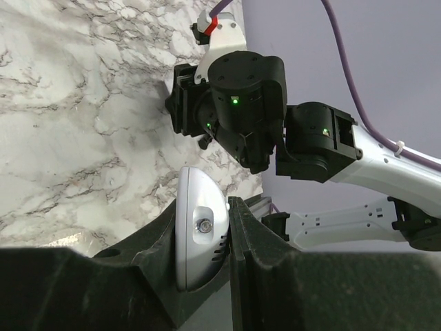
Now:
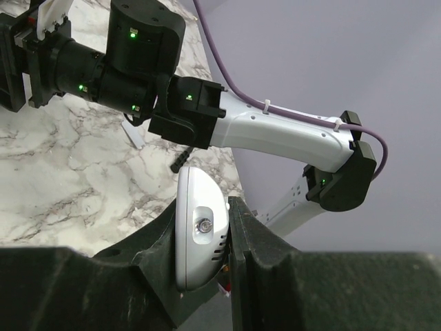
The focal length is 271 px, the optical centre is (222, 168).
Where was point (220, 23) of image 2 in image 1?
out of view
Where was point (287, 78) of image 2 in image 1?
[331, 61]
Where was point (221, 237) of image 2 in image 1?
moved
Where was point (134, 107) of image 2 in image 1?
moved
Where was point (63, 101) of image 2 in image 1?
[96, 47]
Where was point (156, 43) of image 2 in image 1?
moved
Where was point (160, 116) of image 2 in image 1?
moved
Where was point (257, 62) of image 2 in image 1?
[300, 37]
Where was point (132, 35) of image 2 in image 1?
moved
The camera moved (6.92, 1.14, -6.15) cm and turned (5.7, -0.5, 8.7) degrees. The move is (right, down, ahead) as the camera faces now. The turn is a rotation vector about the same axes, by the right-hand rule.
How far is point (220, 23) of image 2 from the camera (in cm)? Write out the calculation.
Same point in image 1: out of view, so can't triangulate
Depth by eye ≈ 97.8 cm
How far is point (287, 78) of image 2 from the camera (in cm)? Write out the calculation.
Same point in image 1: (331, 61)
Lens distortion: small
With the camera's turn undone = (331, 61) rotated by (-5.7, 0.5, -8.7) degrees = (315, 76)
Parallax in x = 315 − 287 = 28 px
Pixels from centre = 315 − 222 = 93 px
Depth = (focal length × move right − pixels from centre × move ahead) ÷ parallax = (271 × 6.92 − 93 × (-6.15)) ÷ 28 = (1875.32 − (-571.95)) ÷ 28 = 2447.27 ÷ 28 = 87.4 cm
